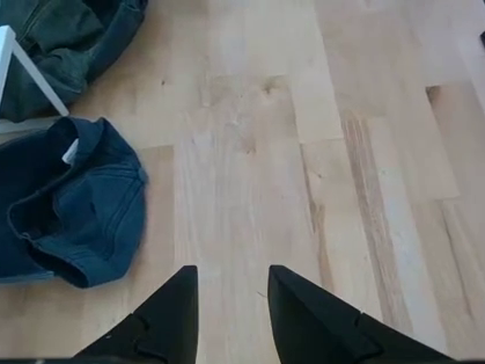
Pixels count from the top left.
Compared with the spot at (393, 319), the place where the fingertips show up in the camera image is higher.
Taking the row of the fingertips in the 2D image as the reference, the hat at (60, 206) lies above it.
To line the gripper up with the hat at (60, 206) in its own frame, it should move 16 cm left and 8 cm down.
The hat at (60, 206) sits 33 cm from the gripper's fingertips.
